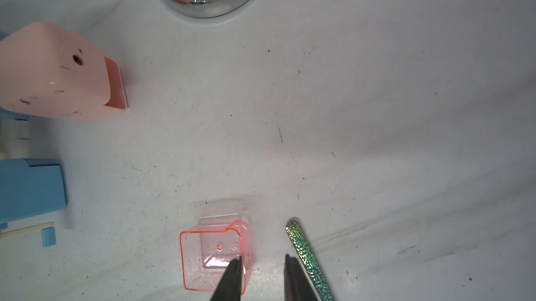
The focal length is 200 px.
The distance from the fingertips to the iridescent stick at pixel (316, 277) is 12.0 cm.
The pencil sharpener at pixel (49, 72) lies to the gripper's left.
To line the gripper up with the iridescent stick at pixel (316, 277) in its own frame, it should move 4.9 cm right and 9.2 cm down.
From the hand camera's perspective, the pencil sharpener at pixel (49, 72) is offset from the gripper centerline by 7.2 cm up.
